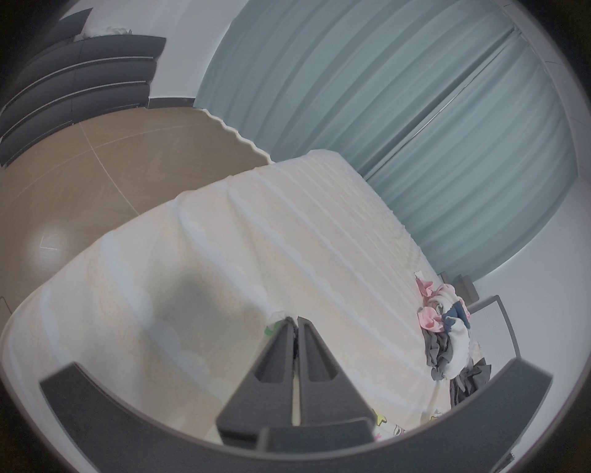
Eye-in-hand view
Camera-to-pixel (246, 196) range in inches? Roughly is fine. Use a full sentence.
From the lens, pixel (246, 196) is about 8 inches away.

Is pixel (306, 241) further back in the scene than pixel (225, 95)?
no

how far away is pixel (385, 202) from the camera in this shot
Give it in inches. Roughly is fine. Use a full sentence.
Pixel (385, 202) sits 45 inches from the camera.

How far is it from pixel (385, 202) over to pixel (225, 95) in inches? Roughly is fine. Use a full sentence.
The segment joining pixel (385, 202) and pixel (225, 95) has a length of 65 inches.

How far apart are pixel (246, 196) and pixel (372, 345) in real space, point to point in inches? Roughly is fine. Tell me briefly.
Straight-line distance, pixel (246, 196) to pixel (372, 345): 11 inches.

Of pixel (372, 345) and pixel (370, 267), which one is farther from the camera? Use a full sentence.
Of pixel (370, 267) and pixel (372, 345), the more remote from the camera is pixel (370, 267).

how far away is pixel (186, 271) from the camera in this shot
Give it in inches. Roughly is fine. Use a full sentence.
Looking through the camera, pixel (186, 271) is about 5 inches away.

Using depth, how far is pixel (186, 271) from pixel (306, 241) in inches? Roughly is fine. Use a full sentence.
The straight-line distance between pixel (186, 271) and pixel (306, 241) is 6 inches.

